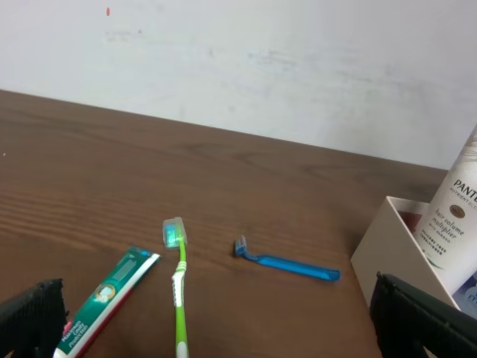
If this photo were printed across a two-page spread, which page would the Pantene tube seen at 475,215 be on, right or left?
Answer: right
If the box drawn around the Pantene tube seen at 475,215 is expanded until it covers the toothpaste tube seen at 95,312 too, which vertical edge of the box stays where it was, the left or right one?
Answer: right
Would a gripper entering from the right border of the photo reach the toothpaste tube seen at 95,312 sooner than one entering from the left border?
Answer: no
